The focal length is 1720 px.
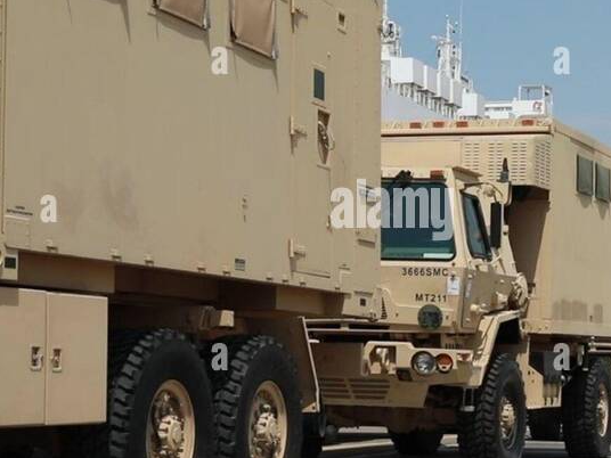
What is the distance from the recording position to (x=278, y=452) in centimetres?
1256

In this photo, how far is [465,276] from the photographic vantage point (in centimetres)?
1619

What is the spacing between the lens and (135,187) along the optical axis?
10.4 metres

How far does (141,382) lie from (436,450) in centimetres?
1141

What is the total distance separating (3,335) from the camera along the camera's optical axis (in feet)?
29.4

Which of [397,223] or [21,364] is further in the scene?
[397,223]

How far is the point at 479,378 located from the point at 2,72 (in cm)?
809

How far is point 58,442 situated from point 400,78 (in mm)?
61911

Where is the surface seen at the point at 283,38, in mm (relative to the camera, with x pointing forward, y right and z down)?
(12515, -159, -1381)

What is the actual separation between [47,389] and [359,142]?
5432 mm

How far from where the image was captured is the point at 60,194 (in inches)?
376

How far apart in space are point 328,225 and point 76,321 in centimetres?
411

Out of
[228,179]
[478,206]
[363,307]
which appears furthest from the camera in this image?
[478,206]

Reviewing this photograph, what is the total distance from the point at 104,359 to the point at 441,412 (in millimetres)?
7557

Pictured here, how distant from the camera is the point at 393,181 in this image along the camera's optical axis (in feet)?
55.5

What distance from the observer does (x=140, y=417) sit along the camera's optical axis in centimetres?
1037

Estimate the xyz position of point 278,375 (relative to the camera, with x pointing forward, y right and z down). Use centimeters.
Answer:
(1249, -19, 106)

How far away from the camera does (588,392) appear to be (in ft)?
65.9

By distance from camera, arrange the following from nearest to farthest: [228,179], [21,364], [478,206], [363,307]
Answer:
[21,364], [228,179], [363,307], [478,206]

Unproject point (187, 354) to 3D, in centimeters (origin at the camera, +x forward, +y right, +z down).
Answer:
(1098, -75, 80)

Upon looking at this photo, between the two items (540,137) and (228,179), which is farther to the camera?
(540,137)

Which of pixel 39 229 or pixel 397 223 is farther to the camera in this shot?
pixel 397 223

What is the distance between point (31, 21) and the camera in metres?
9.39
